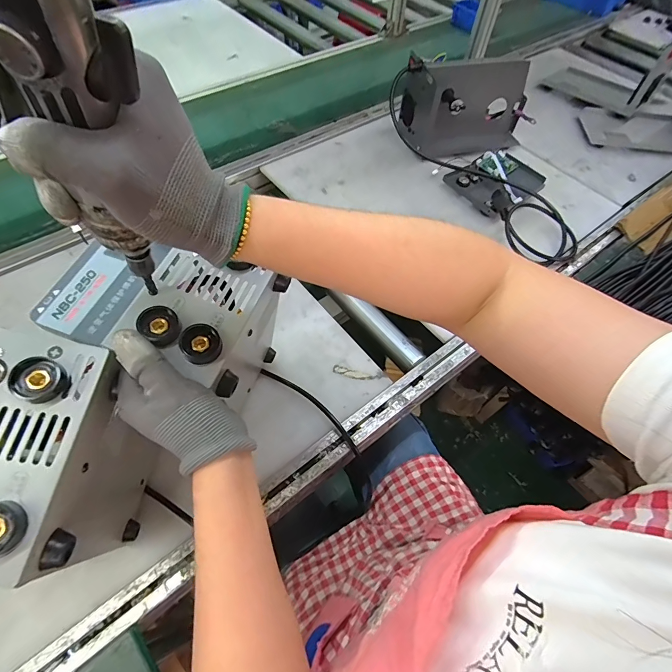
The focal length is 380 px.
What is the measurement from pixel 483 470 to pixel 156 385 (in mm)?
1269

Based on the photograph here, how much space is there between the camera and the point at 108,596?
1.434 ft

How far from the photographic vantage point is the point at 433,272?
270 millimetres

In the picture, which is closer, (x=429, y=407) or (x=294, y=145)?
(x=294, y=145)

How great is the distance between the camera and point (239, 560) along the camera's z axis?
26.5 centimetres

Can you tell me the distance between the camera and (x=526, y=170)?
0.830 metres

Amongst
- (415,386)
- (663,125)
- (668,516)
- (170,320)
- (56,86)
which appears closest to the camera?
(56,86)

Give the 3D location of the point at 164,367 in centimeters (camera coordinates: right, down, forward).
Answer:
(-12.7, 2.3, 27.7)

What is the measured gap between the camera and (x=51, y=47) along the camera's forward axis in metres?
0.136

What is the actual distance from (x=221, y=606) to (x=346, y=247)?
0.258 metres

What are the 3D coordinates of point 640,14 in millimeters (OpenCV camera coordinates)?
(1142, -1205, 1408)

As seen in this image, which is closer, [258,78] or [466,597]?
[466,597]

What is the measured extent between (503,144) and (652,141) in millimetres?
397

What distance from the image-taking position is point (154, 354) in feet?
0.915

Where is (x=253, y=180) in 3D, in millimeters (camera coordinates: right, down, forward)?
(-193, -361, 874)

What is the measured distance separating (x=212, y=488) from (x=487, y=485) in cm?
123.9

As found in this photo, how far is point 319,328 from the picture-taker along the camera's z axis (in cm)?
65.9

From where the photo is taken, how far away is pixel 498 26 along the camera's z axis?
1.744 m

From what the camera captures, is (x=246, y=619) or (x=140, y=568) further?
(x=140, y=568)

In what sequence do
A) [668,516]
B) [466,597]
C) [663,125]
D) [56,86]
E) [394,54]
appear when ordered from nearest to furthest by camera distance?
[56,86], [668,516], [466,597], [663,125], [394,54]

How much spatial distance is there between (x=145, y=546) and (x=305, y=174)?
0.777 metres

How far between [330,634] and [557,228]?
2.696ft

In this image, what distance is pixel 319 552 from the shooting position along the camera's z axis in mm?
655
